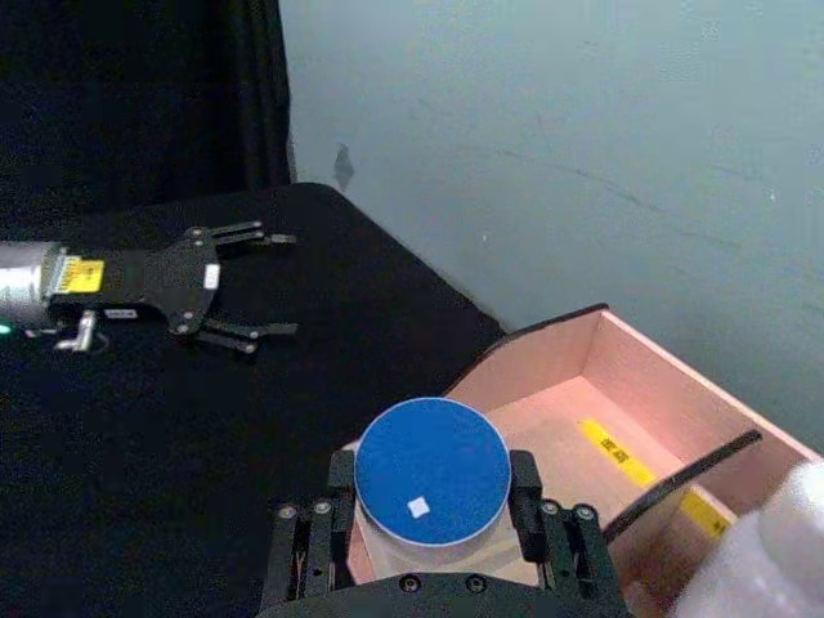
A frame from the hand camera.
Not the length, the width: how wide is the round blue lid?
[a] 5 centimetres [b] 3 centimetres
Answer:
[a] 5 centimetres
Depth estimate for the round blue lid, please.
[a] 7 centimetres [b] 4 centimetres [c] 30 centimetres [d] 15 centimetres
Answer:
[d] 15 centimetres
